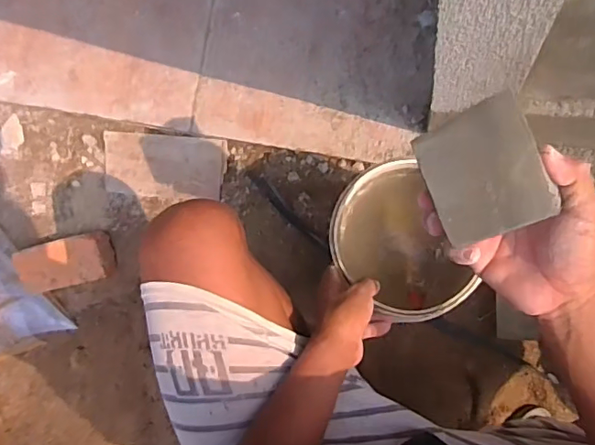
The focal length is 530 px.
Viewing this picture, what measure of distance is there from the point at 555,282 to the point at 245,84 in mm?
599

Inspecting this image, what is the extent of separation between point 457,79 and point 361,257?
23.7 centimetres

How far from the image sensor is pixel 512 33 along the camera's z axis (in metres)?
0.44

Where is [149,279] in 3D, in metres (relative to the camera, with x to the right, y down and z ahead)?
(-0.128, 0.051, 0.472)

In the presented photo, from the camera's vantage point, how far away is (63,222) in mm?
946

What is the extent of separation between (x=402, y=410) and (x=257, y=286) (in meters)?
0.19

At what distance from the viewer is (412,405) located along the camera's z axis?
72.1 centimetres

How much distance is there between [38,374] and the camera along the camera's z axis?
3.196 feet

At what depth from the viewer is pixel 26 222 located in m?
0.95

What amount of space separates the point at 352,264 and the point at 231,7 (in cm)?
45.3

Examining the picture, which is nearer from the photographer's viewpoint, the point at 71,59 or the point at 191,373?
the point at 191,373

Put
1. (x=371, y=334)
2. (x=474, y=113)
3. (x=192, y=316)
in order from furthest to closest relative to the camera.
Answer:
(x=371, y=334)
(x=192, y=316)
(x=474, y=113)

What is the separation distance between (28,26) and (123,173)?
0.907 feet

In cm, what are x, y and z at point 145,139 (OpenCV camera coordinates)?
(-24.1, -13.1, 88.2)

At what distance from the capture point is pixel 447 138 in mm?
337

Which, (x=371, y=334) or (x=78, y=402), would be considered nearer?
(x=371, y=334)

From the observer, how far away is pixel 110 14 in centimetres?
88.0

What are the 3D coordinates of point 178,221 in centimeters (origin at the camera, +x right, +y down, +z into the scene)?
(-10.4, 0.0, 47.8)

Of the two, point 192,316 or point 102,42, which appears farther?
point 102,42

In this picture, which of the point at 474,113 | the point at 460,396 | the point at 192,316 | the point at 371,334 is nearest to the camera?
the point at 474,113

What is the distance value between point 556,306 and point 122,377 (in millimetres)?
695

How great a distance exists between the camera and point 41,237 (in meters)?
0.95

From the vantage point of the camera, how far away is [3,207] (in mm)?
958
